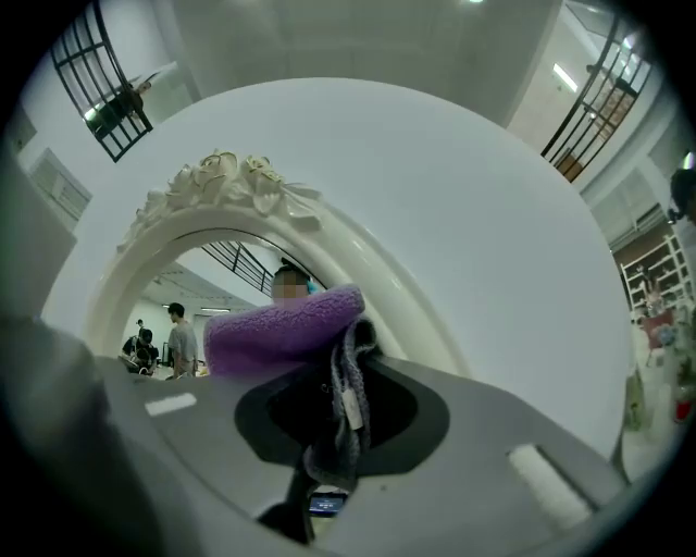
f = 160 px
Could you check if the spot at 346,274 is closer to the camera than 0.24 meters? Reply YES or NO.
YES.
For this image, is the camera closer to the spot at 200,274 or not, when compared with the spot at 218,194? Reply YES or NO.
NO.
Which lies at the greater depth: the spot at 431,314 or the spot at 274,390?
spot at 431,314
For the spot at 360,249 and the spot at 318,310, whose distance to the camera is larger?
spot at 360,249
How far is the spot at 218,194 located from the spot at 431,314, in meters?
0.212
Not the pixel distance, the real one: how far is the spot at 318,310 from the spot at 274,390, in meters?
0.044
